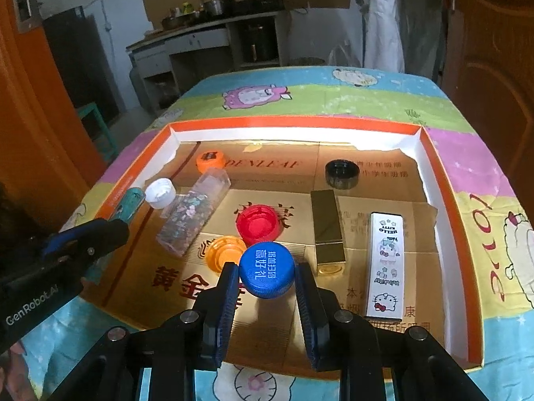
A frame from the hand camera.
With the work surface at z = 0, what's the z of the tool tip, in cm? 3.5 centimeters.
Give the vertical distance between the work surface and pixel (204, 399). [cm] 0.0 centimeters.
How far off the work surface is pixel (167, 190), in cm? 1.8 centimeters.
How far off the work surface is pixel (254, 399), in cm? 0.0 centimeters.
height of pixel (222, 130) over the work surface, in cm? 1.8 centimeters.
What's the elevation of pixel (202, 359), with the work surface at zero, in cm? 7.5 centimeters.
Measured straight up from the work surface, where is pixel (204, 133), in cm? 1.5 centimeters.
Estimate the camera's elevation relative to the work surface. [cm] 15.4 centimeters.
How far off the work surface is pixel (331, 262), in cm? 2.1 centimeters.
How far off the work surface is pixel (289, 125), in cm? 2.4 centimeters.
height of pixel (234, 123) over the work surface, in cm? 2.7 centimeters.
